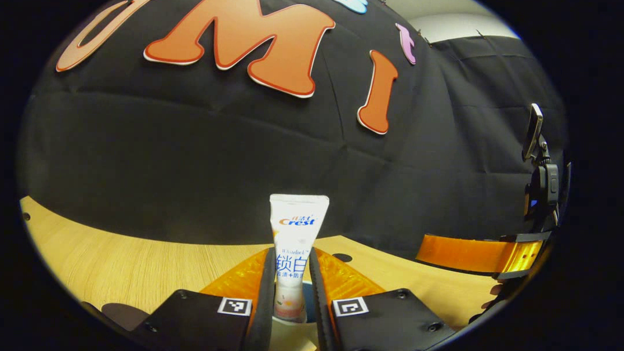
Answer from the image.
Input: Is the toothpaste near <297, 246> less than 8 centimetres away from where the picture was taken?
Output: no
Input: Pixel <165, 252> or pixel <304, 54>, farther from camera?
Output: pixel <304, 54>
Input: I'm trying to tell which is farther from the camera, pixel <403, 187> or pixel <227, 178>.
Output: pixel <403, 187>
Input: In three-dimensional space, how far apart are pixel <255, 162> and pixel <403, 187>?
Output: ~61.1 centimetres
